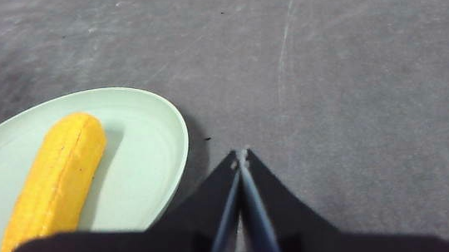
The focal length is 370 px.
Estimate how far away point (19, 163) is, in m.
0.32
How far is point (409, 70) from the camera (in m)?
0.35
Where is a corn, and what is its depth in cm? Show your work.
Position in the image: (55, 180)
Opposite edges: (25, 182), (83, 203)
Size in pixels = sqrt((83 - 25)^2 + (203 - 182)^2) = 62 px
Real size: about 4.0 cm
Depth = focal length * real size / size in pixels = 370 * 4.0 / 62 = 23.9 cm
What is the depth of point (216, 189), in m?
0.10
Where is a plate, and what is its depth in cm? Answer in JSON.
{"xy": [148, 154], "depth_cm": 30.3}
